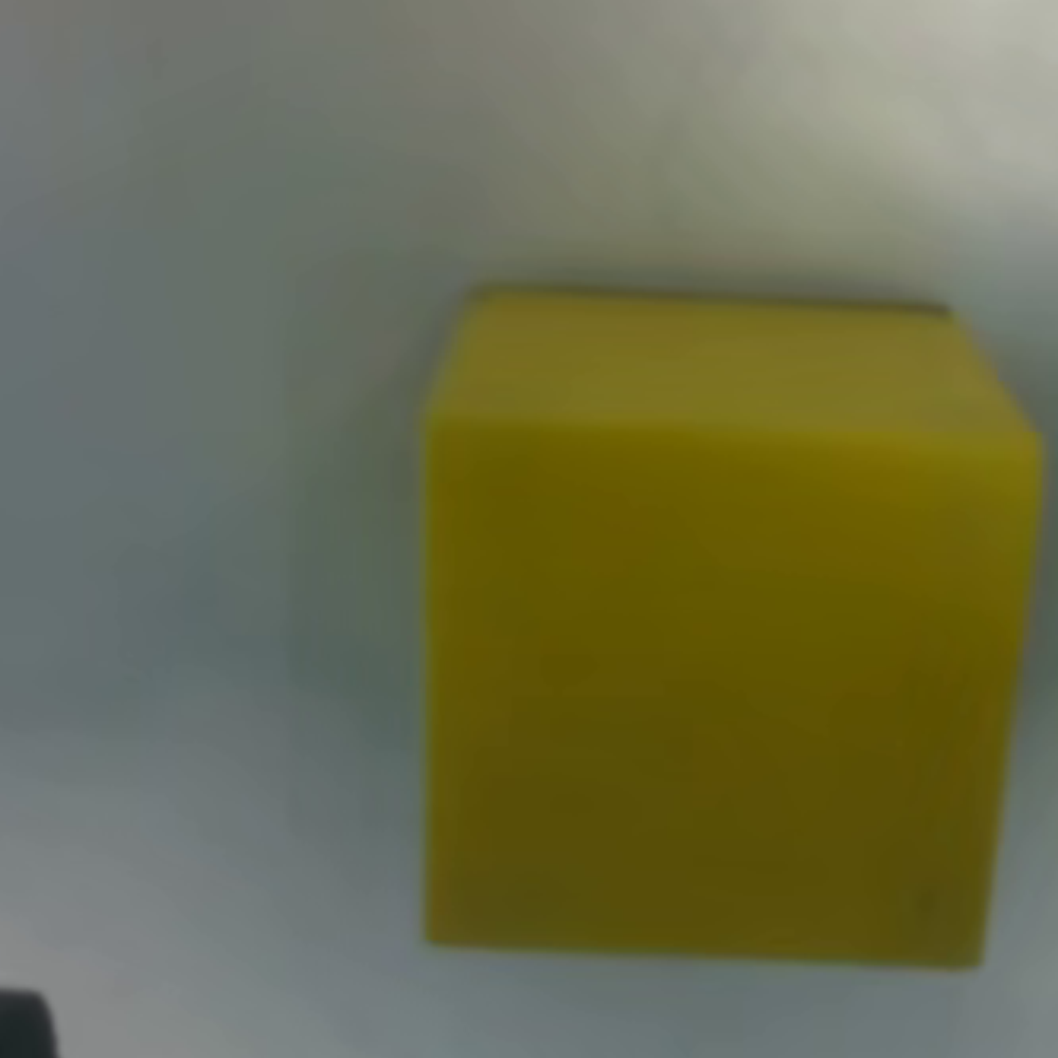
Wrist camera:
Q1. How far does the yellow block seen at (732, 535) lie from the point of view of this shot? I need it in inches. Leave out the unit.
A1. 5.0

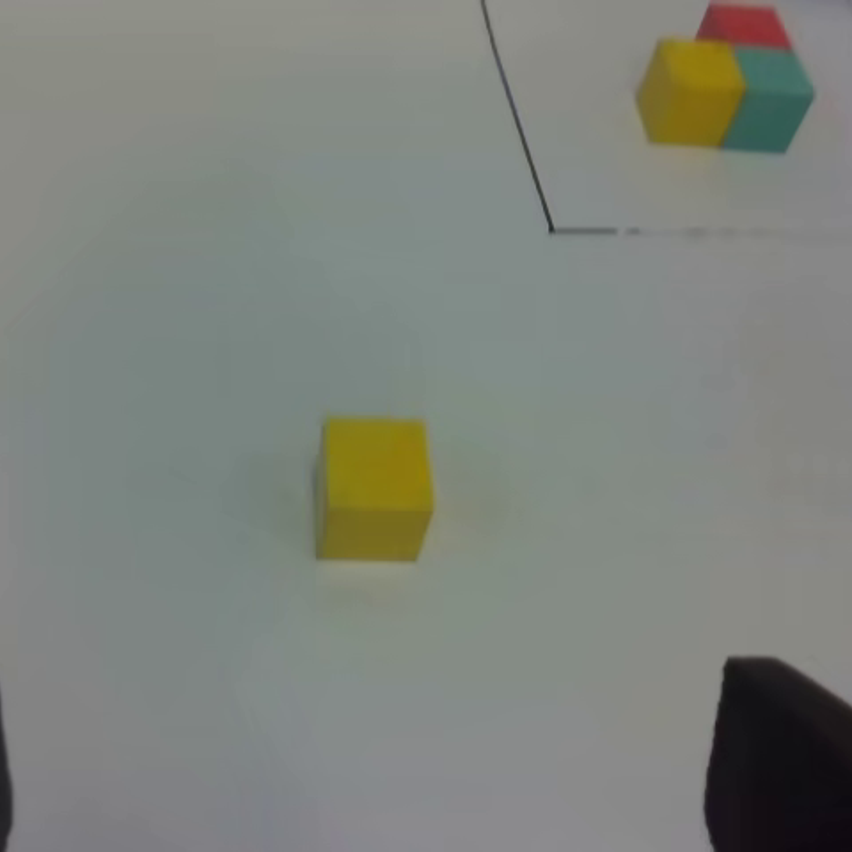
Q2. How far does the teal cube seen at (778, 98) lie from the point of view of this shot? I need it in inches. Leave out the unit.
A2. 21.7

